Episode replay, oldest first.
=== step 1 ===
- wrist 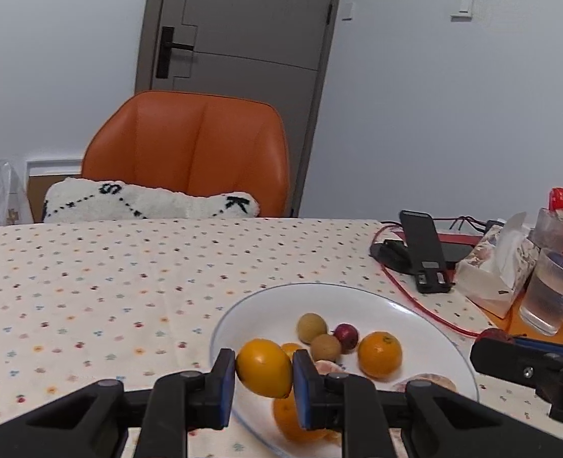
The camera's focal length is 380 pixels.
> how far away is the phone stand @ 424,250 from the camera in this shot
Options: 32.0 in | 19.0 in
19.0 in
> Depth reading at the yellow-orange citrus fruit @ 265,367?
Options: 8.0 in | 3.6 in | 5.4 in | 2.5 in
5.4 in
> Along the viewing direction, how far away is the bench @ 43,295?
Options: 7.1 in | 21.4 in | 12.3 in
12.3 in
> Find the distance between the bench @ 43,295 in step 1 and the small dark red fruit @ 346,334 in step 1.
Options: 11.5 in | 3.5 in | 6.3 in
11.5 in
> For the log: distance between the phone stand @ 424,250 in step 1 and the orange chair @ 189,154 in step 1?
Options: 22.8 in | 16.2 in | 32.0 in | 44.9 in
22.8 in
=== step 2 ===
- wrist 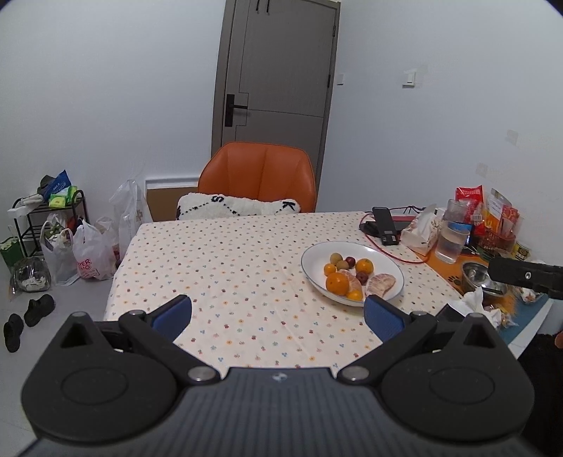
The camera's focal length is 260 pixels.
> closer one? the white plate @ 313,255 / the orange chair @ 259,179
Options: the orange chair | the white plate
the white plate
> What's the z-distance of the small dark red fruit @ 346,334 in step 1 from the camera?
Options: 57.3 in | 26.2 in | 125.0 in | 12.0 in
12.0 in
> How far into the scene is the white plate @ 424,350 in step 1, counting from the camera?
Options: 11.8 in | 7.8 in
11.8 in
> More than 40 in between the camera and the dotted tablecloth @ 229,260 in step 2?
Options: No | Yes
No
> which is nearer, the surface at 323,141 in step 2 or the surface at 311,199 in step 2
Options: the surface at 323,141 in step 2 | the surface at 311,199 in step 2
the surface at 311,199 in step 2
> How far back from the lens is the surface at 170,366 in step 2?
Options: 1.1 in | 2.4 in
2.4 in
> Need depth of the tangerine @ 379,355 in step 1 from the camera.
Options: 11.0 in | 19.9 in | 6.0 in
11.0 in
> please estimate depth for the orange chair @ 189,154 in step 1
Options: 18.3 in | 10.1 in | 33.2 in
33.2 in
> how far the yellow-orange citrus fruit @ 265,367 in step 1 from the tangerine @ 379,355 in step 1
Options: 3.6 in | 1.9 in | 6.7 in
6.7 in
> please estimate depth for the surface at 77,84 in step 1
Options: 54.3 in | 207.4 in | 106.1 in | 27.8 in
54.3 in
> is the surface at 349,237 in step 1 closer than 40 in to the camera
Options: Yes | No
Yes
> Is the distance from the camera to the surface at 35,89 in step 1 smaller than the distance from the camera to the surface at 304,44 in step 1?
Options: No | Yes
Yes
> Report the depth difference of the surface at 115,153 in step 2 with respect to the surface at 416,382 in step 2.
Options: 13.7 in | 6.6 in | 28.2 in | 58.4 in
58.4 in
